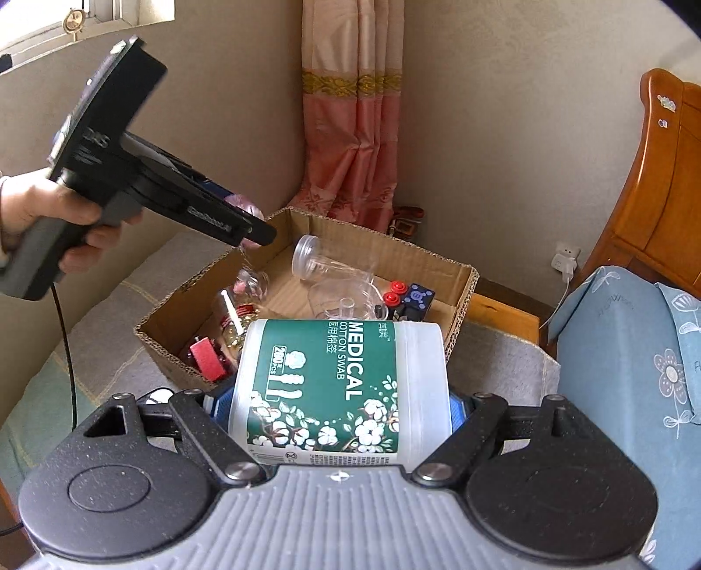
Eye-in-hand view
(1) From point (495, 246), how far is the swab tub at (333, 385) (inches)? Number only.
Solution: 43.7
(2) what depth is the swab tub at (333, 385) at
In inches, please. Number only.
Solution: 4.1
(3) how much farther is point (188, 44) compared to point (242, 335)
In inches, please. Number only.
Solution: 3.5
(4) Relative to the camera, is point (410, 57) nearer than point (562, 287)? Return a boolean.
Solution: true
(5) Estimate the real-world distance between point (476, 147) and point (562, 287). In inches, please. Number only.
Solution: 23.6
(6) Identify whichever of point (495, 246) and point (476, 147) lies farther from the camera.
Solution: point (495, 246)
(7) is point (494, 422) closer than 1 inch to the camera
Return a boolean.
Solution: false
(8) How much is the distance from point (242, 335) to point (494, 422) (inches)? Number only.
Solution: 9.7
